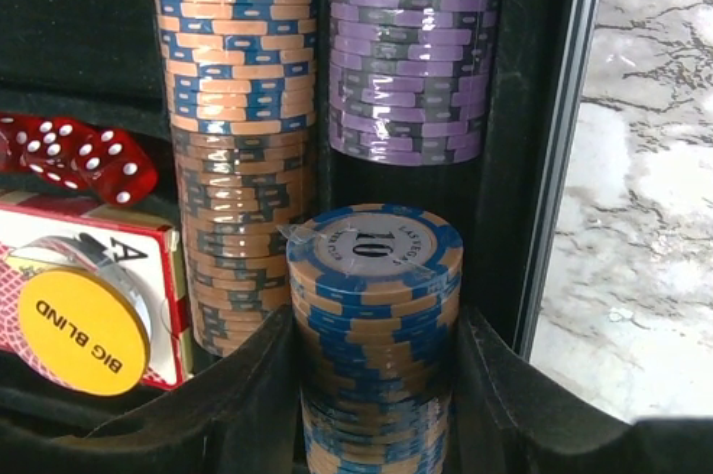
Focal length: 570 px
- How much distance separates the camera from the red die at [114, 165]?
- About 17.1 centimeters.
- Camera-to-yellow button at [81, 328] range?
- Depth: 18.5 centimeters.
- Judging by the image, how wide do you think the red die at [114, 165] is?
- 1.9 centimeters or so.
